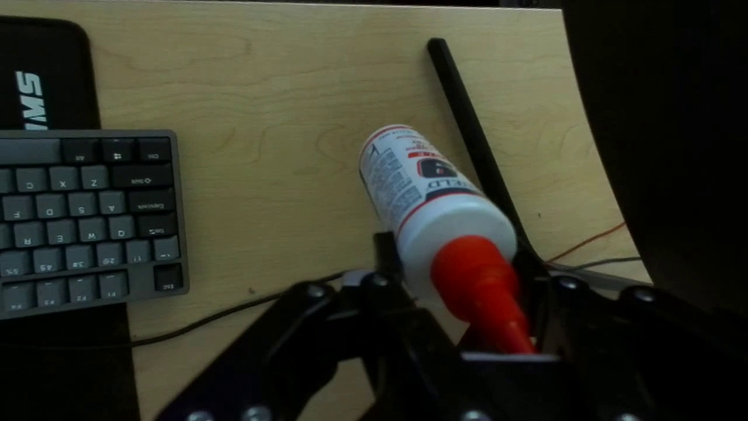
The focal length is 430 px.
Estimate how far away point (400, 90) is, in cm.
42.5
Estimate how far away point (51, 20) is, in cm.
31.1
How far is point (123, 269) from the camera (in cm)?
32.1
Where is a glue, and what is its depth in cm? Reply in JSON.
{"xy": [453, 230], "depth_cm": 14.4}
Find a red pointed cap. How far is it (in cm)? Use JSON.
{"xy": [474, 276], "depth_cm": 13.3}
